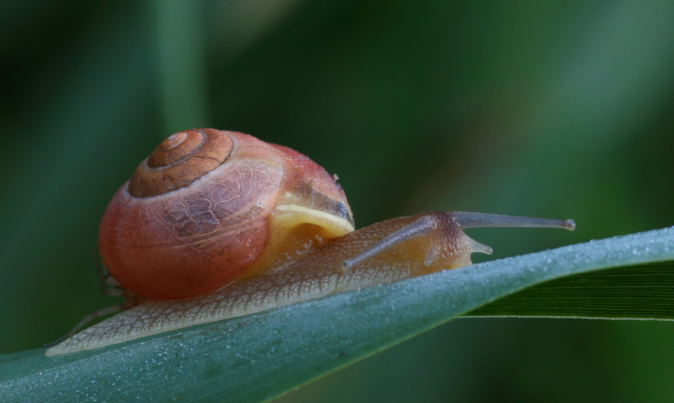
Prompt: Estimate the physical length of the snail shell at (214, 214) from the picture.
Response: Around 0.019 m

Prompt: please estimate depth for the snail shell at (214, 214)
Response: Around 0.039 m

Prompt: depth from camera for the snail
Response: Around 0.040 m

